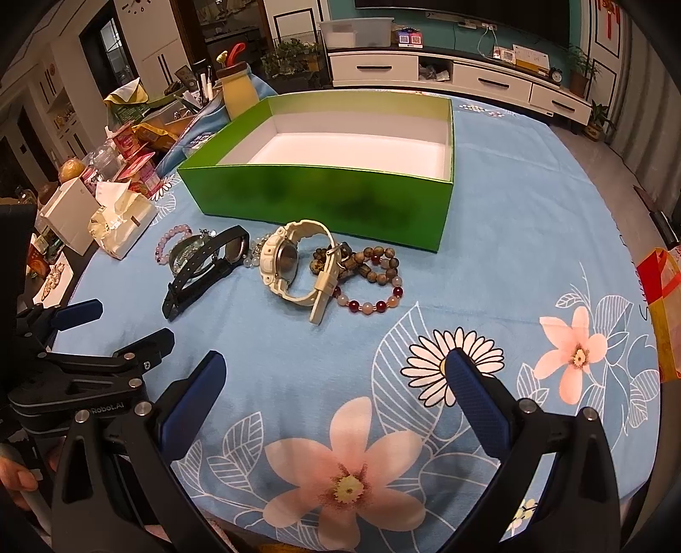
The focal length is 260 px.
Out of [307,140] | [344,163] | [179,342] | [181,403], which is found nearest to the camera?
[181,403]

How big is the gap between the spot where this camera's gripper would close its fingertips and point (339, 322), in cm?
6.3

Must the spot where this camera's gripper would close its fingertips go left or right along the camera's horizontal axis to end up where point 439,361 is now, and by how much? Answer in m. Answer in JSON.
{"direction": "right", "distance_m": 0.071}

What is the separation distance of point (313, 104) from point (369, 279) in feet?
0.941

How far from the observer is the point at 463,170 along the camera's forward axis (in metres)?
0.279

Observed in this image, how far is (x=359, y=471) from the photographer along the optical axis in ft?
0.432

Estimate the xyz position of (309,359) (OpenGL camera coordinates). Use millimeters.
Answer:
(-19, -59, -179)

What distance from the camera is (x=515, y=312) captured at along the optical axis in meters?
0.174

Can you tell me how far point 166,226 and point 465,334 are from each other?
0.363 metres

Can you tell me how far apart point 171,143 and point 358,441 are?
606 millimetres

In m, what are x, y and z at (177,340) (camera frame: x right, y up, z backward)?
(-0.142, -0.057, -0.199)

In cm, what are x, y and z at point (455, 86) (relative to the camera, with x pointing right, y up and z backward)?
(81.3, 130.4, -130.4)

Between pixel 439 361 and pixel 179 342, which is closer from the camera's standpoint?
pixel 439 361

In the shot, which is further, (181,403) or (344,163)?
(344,163)

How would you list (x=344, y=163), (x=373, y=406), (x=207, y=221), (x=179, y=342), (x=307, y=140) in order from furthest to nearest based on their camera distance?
(x=307, y=140) → (x=344, y=163) → (x=207, y=221) → (x=179, y=342) → (x=373, y=406)

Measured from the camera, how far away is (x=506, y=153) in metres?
0.299

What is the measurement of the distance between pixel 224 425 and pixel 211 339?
0.073 m

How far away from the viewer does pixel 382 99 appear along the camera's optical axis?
0.287 m

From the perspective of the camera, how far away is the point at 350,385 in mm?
165

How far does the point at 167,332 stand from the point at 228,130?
0.889 feet

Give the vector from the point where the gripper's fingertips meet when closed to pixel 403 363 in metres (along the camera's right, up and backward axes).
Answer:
(0.045, -0.023, -0.039)

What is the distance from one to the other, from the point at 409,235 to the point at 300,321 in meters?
0.112

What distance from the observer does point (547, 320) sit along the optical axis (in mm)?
164

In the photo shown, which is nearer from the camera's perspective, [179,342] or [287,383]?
[287,383]

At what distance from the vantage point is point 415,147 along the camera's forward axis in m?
0.311

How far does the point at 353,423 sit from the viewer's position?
0.495 ft

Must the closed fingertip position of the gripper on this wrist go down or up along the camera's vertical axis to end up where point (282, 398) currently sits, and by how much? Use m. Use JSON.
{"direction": "down", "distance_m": 0.048}
